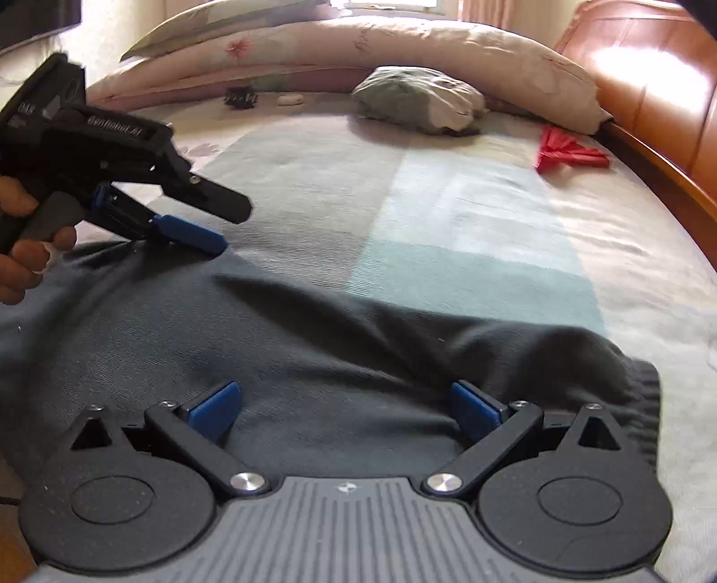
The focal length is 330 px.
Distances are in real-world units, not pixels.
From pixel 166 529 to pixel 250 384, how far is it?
0.361 ft

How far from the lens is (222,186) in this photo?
16.2 cm

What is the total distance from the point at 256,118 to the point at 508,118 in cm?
52.1

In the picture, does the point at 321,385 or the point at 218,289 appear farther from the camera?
the point at 218,289

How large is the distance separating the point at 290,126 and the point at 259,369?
44.0cm

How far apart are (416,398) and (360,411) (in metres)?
0.025

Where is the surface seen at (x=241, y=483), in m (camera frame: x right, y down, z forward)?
(-0.020, 0.032, 0.053)

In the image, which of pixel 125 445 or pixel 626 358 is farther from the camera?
pixel 626 358

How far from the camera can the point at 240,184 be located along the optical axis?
1.016 feet

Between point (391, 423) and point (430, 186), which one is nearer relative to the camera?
point (391, 423)

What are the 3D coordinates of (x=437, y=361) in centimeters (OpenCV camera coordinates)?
(4.0, 2.4, 14.4)

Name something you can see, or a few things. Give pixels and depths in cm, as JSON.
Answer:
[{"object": "dark garment", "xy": [313, 358], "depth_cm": 15.5}]

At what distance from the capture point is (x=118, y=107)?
0.830 metres

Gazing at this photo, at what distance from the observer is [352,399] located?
5.48 inches

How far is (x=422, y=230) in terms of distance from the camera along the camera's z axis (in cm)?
24.6

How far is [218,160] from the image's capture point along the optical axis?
372 millimetres

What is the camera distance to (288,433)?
12.8 centimetres

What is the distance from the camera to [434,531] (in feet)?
0.136
